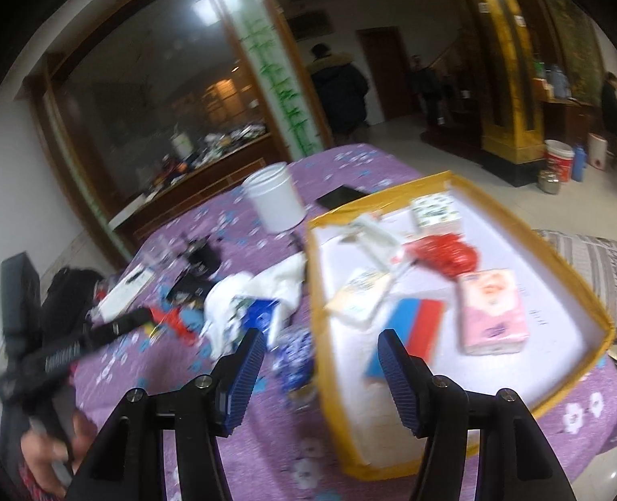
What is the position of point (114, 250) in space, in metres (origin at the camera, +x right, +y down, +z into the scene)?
(-1.413, -0.026, 1.389)

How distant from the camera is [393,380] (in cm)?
8.0

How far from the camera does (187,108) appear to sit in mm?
1150

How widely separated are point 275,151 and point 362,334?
1.22 meters

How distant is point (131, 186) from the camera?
1.31m

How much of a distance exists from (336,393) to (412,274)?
0.15 m

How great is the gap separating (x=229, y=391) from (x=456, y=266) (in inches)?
8.40

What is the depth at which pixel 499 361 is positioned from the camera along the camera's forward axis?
0.443ft

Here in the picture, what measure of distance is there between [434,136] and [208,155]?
2667mm

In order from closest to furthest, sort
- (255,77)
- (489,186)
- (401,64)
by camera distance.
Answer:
(255,77), (489,186), (401,64)

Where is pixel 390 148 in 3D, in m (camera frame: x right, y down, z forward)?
(1.009, -1.292, 2.788)

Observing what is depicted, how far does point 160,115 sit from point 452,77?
10.800 feet

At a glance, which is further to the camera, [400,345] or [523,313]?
[523,313]

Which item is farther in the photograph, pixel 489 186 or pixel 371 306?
pixel 489 186

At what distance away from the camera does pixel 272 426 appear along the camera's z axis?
0.552 feet

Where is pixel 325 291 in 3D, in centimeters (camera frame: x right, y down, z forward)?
(1.9, 4.5, 27.0)

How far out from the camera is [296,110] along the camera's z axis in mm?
1252

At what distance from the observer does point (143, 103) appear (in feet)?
3.46

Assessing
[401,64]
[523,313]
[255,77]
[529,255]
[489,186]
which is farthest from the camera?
[401,64]

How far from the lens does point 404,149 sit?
8.656 ft

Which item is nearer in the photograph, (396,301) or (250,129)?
(396,301)

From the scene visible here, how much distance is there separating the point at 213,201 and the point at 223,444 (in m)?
0.72

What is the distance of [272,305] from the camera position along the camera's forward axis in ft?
0.80
